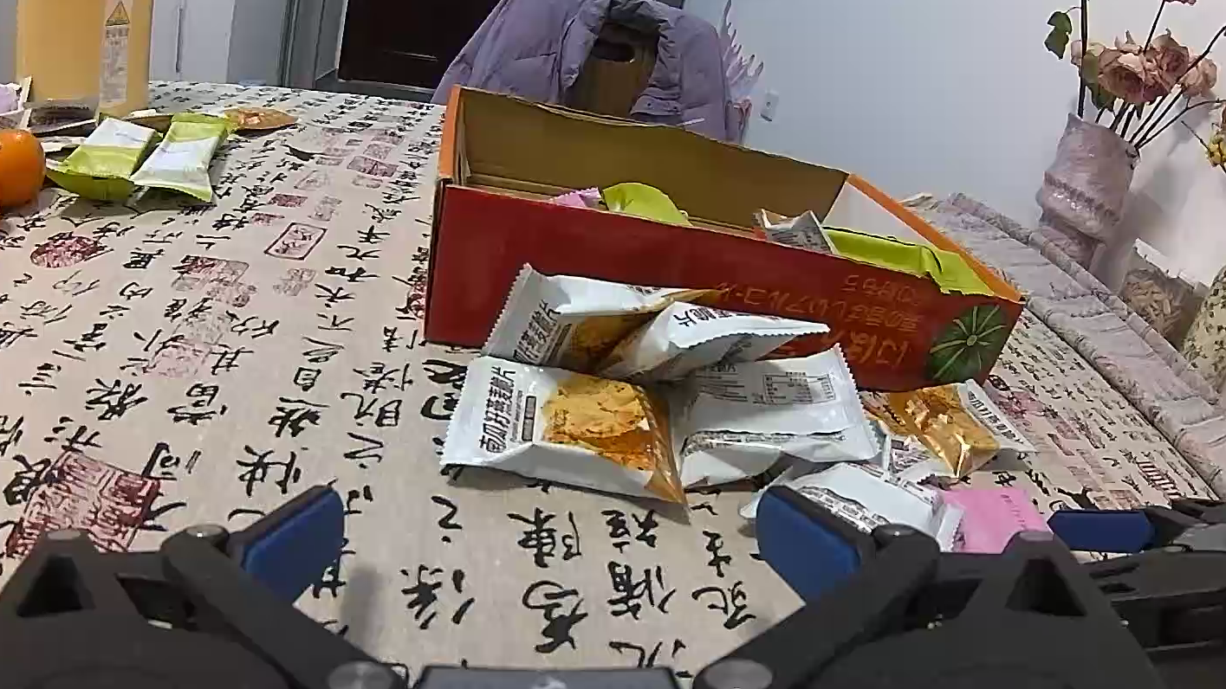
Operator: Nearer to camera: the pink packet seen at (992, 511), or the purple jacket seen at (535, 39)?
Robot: pink packet
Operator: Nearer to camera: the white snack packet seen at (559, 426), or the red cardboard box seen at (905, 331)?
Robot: white snack packet
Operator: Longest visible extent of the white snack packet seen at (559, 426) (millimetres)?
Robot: 76
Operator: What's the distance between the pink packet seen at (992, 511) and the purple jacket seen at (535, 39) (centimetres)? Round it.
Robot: 117
